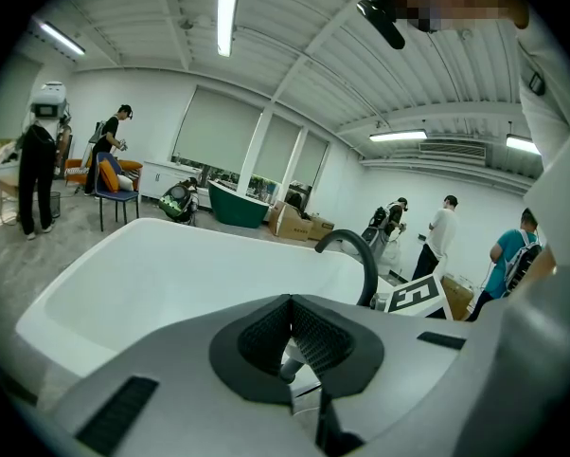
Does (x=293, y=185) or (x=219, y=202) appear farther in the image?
(x=293, y=185)

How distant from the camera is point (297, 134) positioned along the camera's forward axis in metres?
3.036

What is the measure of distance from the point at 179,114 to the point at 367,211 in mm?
5098

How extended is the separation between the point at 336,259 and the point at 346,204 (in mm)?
3481

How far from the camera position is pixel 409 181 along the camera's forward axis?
8.765 feet

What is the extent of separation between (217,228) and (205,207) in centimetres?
99.7

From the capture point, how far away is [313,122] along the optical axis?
9.661ft

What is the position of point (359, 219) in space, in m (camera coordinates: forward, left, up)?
(3.936, -2.203, 0.263)

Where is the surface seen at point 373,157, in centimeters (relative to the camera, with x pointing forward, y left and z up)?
(352.7, -259.7, 207.7)

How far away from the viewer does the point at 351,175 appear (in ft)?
12.468

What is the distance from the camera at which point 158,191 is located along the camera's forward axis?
77.72 inches

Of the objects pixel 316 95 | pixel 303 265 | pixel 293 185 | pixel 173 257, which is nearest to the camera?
pixel 173 257

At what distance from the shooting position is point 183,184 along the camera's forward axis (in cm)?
173.4

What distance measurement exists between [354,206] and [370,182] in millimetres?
865

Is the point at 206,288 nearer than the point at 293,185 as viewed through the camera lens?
Yes

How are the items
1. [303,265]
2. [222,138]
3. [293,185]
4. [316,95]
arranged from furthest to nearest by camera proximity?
[293,185], [222,138], [316,95], [303,265]

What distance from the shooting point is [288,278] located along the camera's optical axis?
3.037 ft

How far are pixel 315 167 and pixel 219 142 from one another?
2.385 meters

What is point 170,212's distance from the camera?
57.10 inches

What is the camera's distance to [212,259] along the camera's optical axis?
697 mm

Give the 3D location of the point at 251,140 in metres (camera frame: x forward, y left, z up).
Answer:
(2.762, 0.735, 1.895)

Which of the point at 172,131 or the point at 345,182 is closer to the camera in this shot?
the point at 172,131

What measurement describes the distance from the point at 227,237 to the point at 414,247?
11.535 feet
